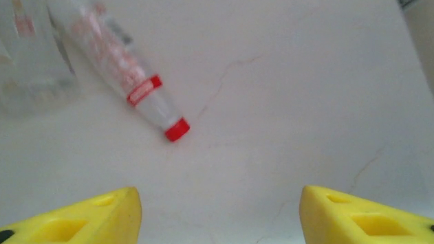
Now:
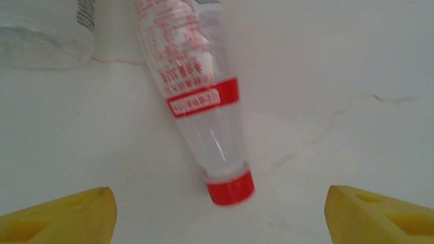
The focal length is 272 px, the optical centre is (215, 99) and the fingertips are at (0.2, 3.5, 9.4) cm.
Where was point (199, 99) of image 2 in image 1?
[142, 88]
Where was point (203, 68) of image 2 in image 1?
[139, 73]
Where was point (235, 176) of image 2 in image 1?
[175, 122]
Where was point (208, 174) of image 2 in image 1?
[162, 128]
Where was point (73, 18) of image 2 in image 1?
[67, 70]
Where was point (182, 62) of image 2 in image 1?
[128, 74]
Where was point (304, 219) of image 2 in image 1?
[226, 138]
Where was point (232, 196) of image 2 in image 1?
[177, 133]
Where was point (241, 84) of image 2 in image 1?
[162, 77]
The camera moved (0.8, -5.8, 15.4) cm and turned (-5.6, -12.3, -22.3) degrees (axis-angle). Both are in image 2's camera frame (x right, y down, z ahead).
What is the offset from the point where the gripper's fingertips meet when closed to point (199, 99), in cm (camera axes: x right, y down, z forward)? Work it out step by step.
Match in image 1: (142, 88)
Lens distortion: small
Corrected for the turn = (142, 88) rotated by (5.6, 12.3, 22.3) degrees = (215, 47)
Shift in y = 47 - 99 = -52 px
Pixels from centre = 47 - 99 = -52 px
Depth = (focal length × move down - pixels from centre × move ahead) / shift = (272 × (-5.8) - (-52) × 15.4) / (-52) = (-1577.6 - (-800.8)) / (-52) = -776.8 / (-52) = 14.9 cm
Right of the camera = (x - centre x) × depth / focal length = (199 - 215) × 14.9 / 272 = -0.9 cm
Down from the camera = (y - centre y) × depth / focal length = (99 - 99) × 14.9 / 272 = 0.0 cm
From the fingertips = (right, down, depth) - fingertips = (-0.9, 0.0, 14.9) - (0.2, 3.5, 9.4) = (-1.1, -3.5, 5.5) cm
Is that point where the fingertips would close? no
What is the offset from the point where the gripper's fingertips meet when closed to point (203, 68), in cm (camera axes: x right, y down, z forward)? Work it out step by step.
Match in image 1: (139, 73)
Lens distortion: small, but there's too little parallax to triangulate reliably
Depth by eye ≈ 14.8 cm
Right of the camera = (x - centre x) × depth / focal length = (203 - 215) × 14.8 / 272 = -0.7 cm
Down from the camera = (y - centre y) × depth / focal length = (68 - 99) × 14.8 / 272 = -1.7 cm
From the fingertips = (right, down, depth) - fingertips = (-0.7, -1.7, 14.8) - (0.2, 3.5, 9.4) = (-0.9, -5.2, 5.4) cm
Is that point where the fingertips would close? no
